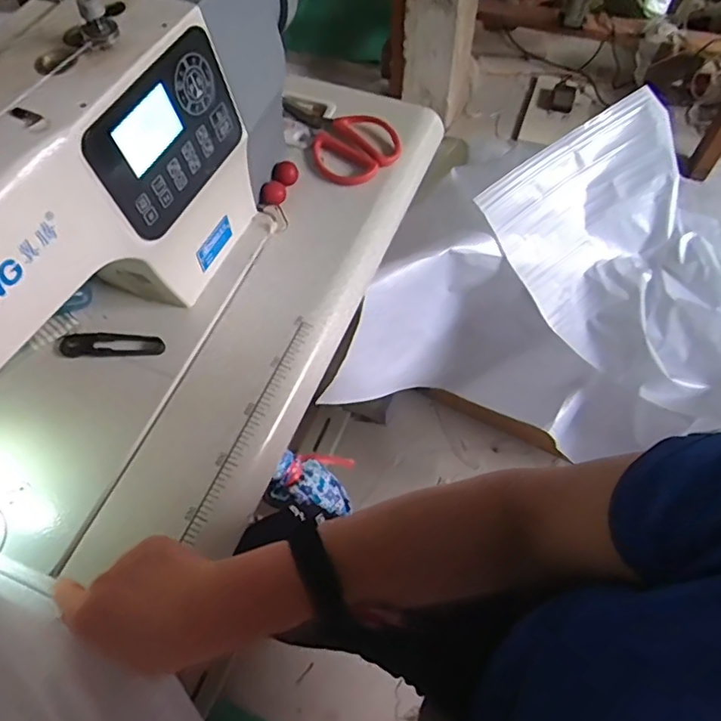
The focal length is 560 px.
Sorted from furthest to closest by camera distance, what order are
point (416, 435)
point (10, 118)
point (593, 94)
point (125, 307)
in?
point (593, 94), point (416, 435), point (125, 307), point (10, 118)

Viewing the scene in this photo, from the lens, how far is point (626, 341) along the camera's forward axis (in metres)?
0.724

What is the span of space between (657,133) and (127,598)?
822 mm

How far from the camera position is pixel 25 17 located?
432mm

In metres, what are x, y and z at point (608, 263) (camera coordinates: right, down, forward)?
(0.340, -0.133, 0.771)

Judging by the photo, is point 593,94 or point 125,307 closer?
point 125,307

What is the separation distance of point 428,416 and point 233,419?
0.806 meters

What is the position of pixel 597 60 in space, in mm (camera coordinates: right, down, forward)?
(703, -889, 1665)

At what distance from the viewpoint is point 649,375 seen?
2.279ft

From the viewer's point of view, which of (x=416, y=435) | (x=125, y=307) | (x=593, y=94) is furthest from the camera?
(x=593, y=94)

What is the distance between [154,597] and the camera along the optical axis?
1.197 ft

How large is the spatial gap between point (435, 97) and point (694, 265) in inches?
44.91

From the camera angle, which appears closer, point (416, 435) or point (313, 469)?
point (313, 469)

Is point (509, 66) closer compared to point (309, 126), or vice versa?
point (309, 126)

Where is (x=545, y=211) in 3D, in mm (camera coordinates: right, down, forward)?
(241, -194, 731)

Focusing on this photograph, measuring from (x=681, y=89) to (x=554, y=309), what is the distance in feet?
4.251

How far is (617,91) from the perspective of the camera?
66.86 inches

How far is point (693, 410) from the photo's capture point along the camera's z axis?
2.210 feet

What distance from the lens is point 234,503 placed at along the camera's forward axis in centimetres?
48.0

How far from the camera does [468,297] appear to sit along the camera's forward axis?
2.589 ft

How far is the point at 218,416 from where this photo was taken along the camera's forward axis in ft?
1.666

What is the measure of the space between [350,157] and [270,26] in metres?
0.161

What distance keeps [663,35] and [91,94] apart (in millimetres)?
1619
